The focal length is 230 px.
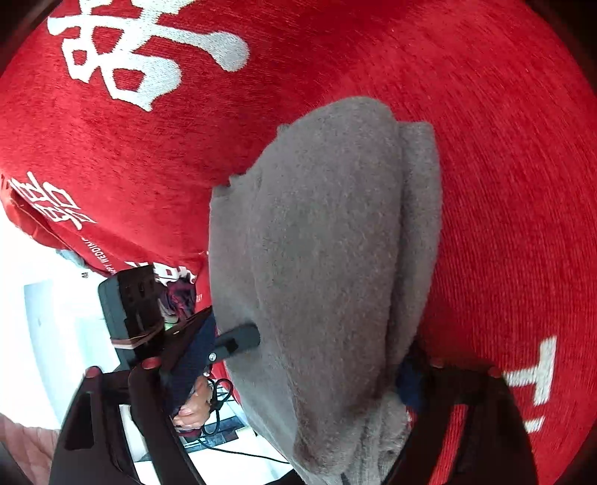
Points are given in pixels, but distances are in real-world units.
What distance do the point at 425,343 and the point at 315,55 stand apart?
0.611ft

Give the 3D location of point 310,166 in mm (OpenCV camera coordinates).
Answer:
(6, -36, 92)

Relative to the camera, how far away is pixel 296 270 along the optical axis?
0.099 m

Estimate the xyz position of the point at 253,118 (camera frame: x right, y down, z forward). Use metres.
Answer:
(-0.036, -0.114, 0.170)

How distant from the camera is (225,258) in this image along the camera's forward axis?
0.206 metres

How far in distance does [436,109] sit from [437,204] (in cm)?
5.0

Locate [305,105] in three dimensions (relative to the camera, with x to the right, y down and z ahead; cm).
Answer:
(0.8, -11.9, 15.9)

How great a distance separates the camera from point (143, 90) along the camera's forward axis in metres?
0.109

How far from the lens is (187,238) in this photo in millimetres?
440

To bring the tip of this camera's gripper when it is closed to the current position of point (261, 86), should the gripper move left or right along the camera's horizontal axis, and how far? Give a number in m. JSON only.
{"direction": "left", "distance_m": 0.027}

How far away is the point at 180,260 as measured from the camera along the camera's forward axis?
0.650 m

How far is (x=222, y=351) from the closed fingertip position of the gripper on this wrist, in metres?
0.078

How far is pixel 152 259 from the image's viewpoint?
0.642 metres

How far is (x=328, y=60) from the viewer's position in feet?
0.389

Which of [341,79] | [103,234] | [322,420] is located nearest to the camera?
[322,420]

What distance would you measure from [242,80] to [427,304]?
182 mm

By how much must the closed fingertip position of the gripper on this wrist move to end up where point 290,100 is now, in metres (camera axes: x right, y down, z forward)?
(-0.005, -0.157, 0.027)

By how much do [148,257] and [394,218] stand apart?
748mm

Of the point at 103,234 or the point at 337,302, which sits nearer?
the point at 337,302

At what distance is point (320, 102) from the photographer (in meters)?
0.148

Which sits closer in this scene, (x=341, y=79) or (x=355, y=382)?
(x=355, y=382)

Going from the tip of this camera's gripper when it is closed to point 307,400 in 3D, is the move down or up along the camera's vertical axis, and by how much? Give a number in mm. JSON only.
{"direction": "down", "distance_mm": 30}

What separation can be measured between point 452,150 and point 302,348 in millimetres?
109

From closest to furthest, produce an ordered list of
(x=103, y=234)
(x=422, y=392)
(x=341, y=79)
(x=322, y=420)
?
(x=422, y=392), (x=322, y=420), (x=341, y=79), (x=103, y=234)

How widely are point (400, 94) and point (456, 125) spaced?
0.038 m

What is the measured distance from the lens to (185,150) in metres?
0.190

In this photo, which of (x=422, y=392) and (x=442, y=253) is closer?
(x=422, y=392)
